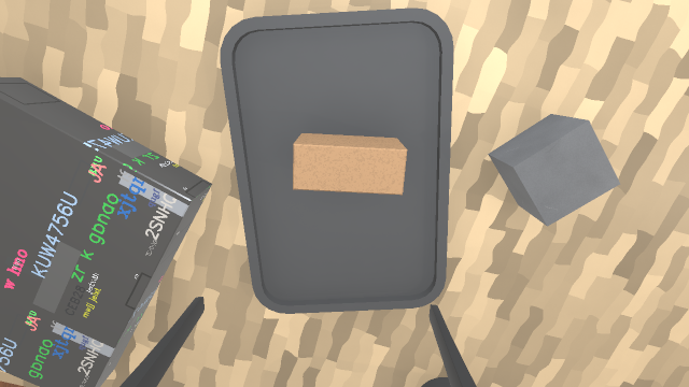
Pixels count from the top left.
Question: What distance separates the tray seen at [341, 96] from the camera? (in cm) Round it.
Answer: 26 cm

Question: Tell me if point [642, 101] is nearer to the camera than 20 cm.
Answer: no

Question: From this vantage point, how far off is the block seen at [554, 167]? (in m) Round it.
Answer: 0.24 m

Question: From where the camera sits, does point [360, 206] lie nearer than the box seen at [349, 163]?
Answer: no

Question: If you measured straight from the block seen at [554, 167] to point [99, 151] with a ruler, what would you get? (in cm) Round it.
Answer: 29 cm

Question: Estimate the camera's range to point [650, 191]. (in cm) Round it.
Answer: 29 cm

